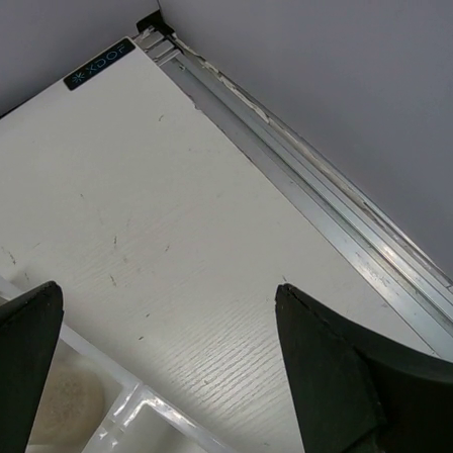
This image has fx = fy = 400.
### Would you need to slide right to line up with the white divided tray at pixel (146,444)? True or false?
false

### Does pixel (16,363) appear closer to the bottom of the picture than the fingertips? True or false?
True.

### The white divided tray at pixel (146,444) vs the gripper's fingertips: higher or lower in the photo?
In the photo, the white divided tray at pixel (146,444) appears lower than the gripper's fingertips.

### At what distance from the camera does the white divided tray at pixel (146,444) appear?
The z-distance from the camera to the white divided tray at pixel (146,444) is 0.288 m.

